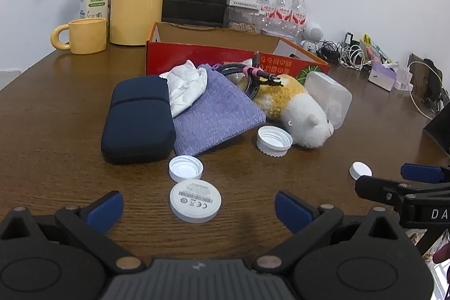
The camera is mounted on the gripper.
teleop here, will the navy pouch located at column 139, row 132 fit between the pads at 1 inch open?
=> No
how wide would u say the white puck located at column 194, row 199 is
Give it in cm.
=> 4
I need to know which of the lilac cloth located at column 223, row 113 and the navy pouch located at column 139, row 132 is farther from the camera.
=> lilac cloth
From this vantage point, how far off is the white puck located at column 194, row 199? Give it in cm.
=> 18
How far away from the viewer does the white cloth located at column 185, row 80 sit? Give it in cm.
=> 31
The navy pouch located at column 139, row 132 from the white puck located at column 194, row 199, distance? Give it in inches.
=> 3
